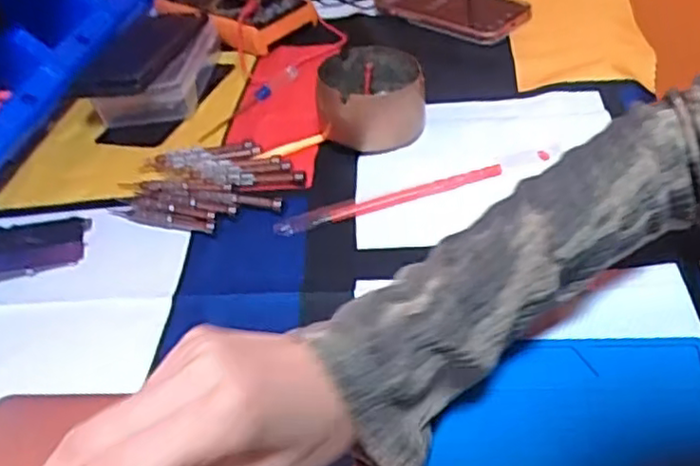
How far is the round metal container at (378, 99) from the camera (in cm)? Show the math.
Edge pixels: (316, 99), (425, 99)
Real size ~ 8.9 cm
Size in pixels = 425 - 316 = 109 px
Focal length ~ 670 px
Depth = focal length * real size / size in pixels = 670 * 8.9 / 109 = 54.7 cm
